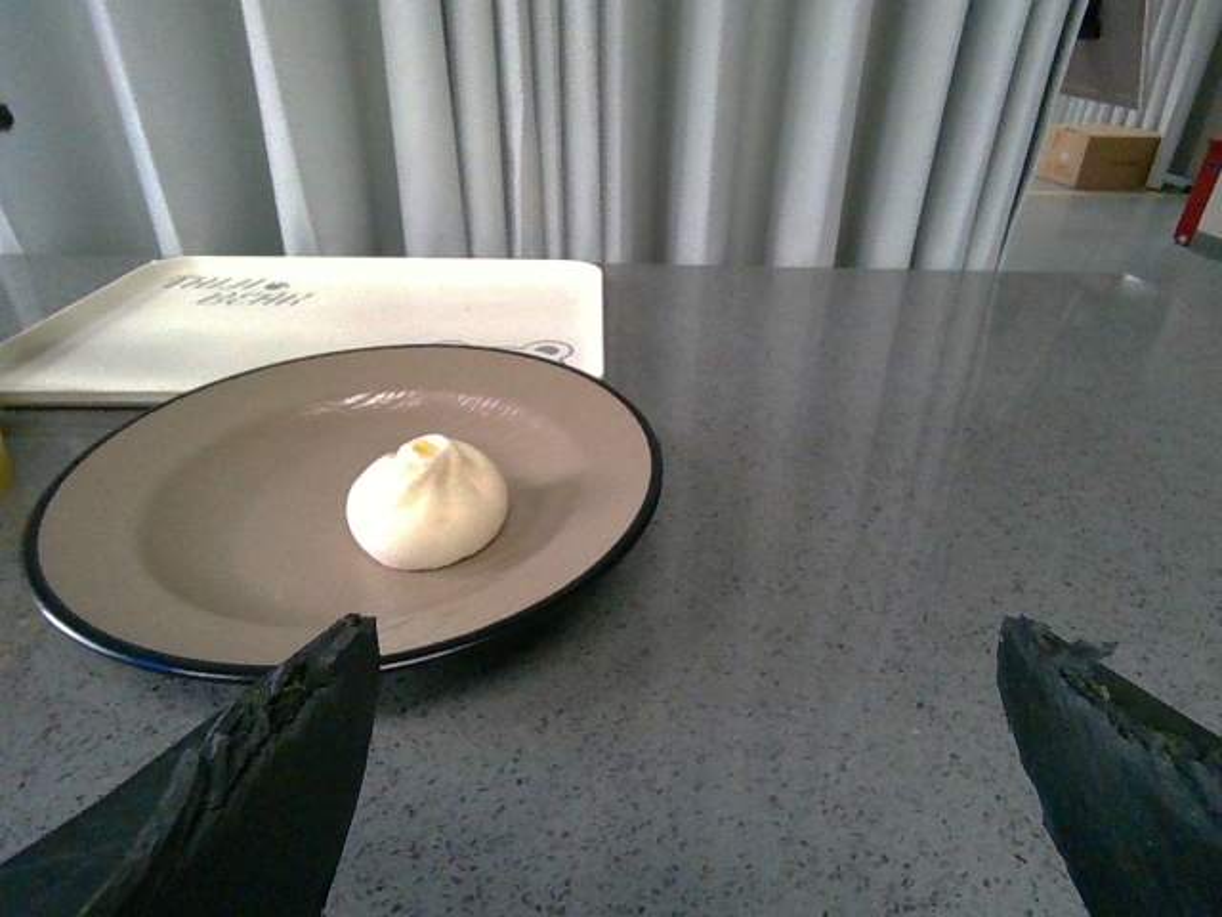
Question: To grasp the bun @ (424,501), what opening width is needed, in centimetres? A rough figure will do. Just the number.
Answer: 6

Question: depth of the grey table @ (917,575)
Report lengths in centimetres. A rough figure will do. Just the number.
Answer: 32

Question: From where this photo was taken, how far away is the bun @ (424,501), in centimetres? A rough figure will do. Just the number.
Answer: 26

